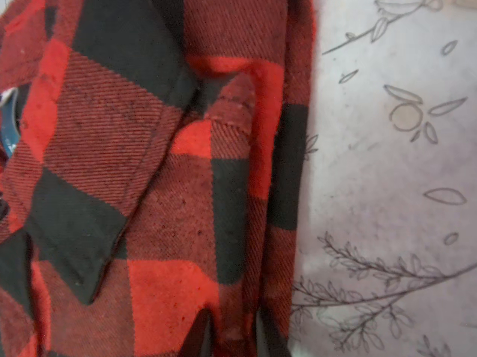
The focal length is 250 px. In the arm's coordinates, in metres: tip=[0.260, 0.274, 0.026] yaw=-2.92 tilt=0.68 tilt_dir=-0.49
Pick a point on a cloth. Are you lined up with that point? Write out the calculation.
Cloth: at (133, 218)
Spot straight below the gripper: (231, 324)
Error right in the picture ≈ -0.040 m
Error up in the picture ≈ 0.036 m
Picture right, in the arm's axes = (cos(yaw), sin(yaw)) = (cos(-2.92), sin(-2.92)) = (-0.976, -0.220)
Picture up, in the arm's axes = (-sin(yaw), cos(yaw)) = (0.220, -0.976)
Move = error right × picture right + error up × picture up = -0.040 × (-0.976, -0.220) + 0.036 × (0.220, -0.976) = (0.047, -0.026) m
Goal = tip + move = (0.260, 0.274) + (0.047, -0.026) = (0.307, 0.248) m
Length of the move = √(0.047² + (-0.026)²) = 0.054 m
Lined up (within 0.02 m)? 0.054 ≥ 0.02, so no
